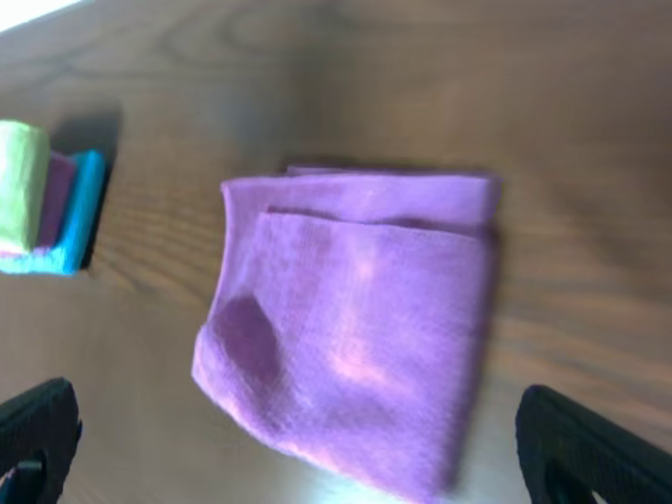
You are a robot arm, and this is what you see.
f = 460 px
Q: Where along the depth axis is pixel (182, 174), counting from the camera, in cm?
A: 38.1 cm
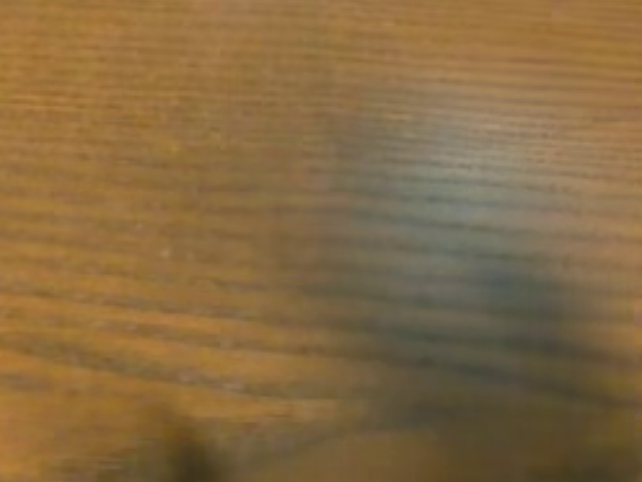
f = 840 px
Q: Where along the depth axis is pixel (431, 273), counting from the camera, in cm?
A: 19.9 cm
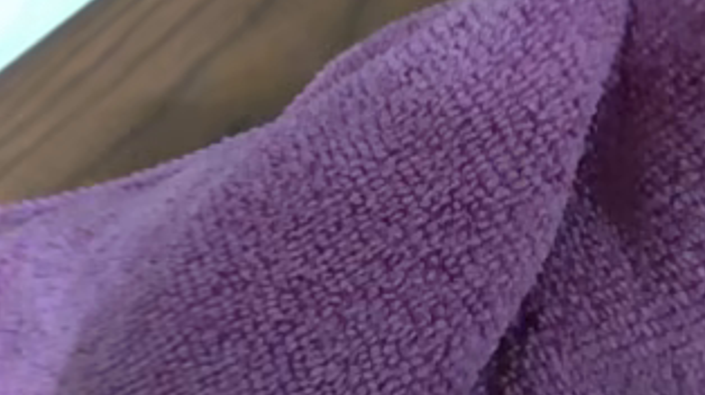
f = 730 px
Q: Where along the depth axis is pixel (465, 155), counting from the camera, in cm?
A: 8.7 cm
